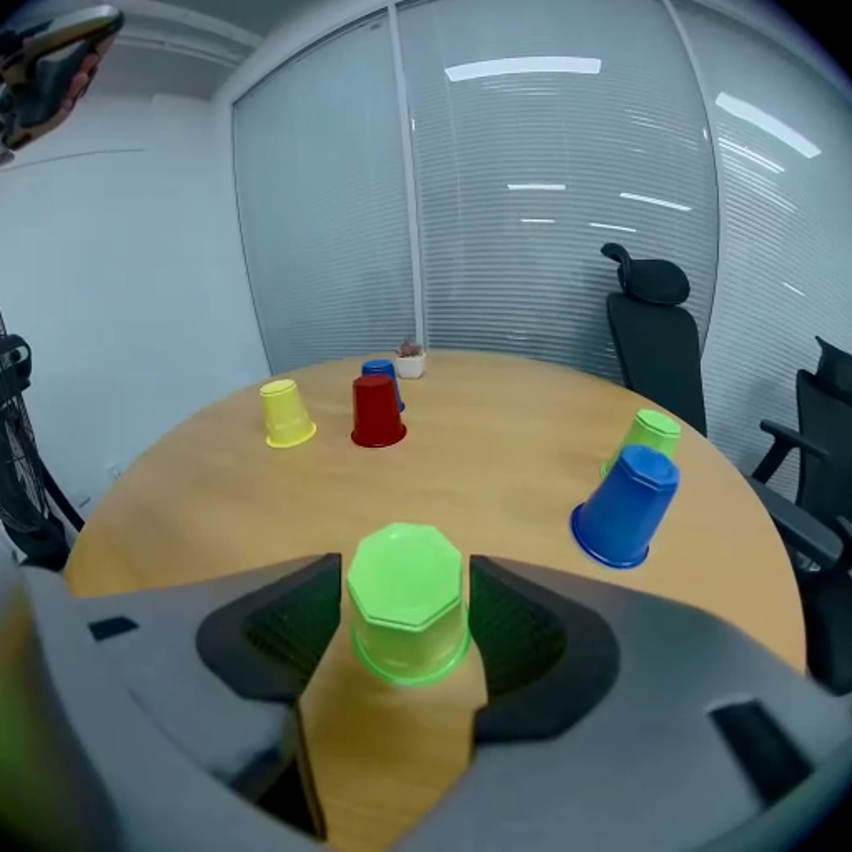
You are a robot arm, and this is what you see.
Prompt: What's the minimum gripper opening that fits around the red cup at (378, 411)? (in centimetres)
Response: 5

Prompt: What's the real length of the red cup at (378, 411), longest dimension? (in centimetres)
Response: 9

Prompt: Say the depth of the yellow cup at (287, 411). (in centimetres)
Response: 32

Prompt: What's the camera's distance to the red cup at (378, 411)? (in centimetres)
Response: 30

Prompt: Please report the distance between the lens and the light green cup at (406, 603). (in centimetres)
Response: 10

